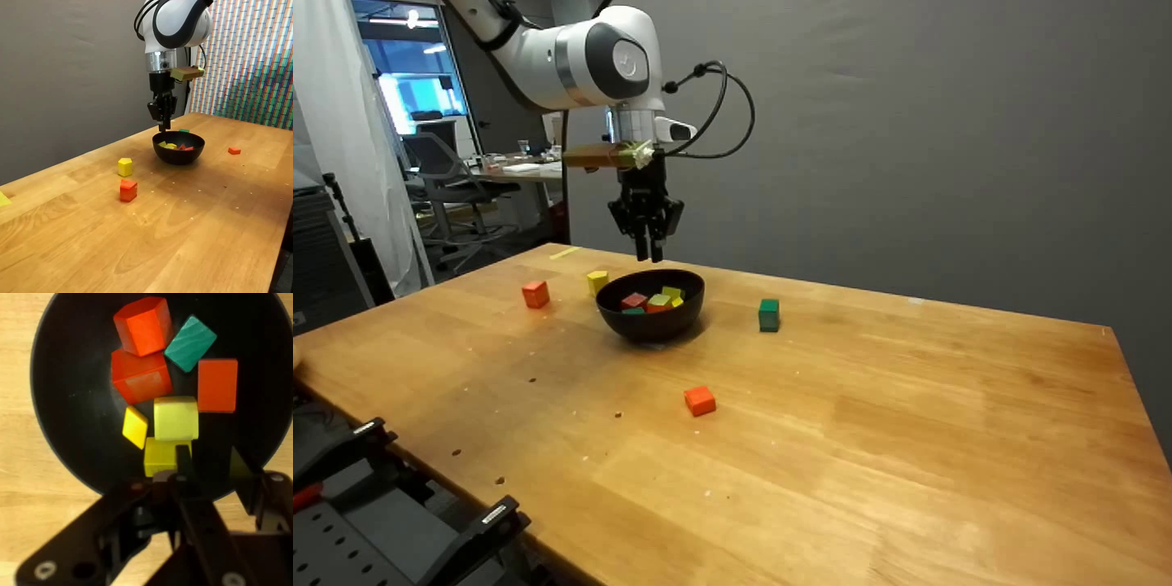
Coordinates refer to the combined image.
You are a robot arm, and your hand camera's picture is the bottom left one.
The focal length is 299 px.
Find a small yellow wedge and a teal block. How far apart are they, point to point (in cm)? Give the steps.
Small yellow wedge: at (135, 427), depth ≈ 23.4 cm
Teal block: at (190, 344), depth ≈ 21.2 cm
Offset across the image ≈ 7.1 cm
Depth offset = 23.4 - 21.2 = 2.2 cm
Distance = √(offset across the image² + depth offset²) = √(7.1² + 2.2²) = 7.4 cm
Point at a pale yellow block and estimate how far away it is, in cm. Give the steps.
Location: (176, 418)
Edges: (154, 418), (198, 418)
Size in the image = 198 - 154 = 44 px
Physical size ≈ 3.1 cm
Distance from the camera = focal length · physical size / size in the image = 299 · 3.1 / 44 = 21.1 cm
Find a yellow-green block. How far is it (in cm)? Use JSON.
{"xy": [161, 454], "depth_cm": 21.1}
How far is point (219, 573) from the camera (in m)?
0.070
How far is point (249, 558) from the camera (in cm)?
8.5
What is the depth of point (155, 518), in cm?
12.0
